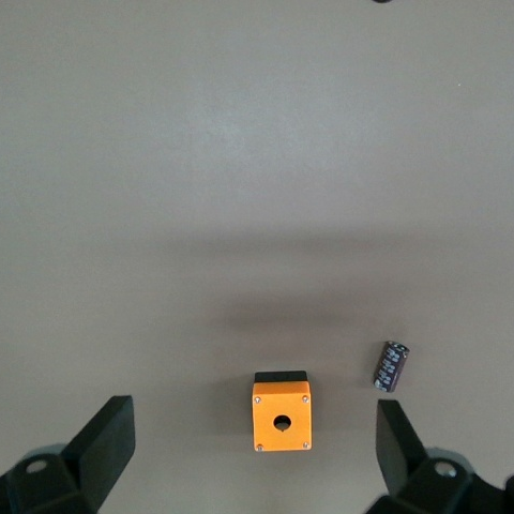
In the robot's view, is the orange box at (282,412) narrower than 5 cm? nope
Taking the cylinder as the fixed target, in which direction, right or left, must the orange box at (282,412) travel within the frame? right
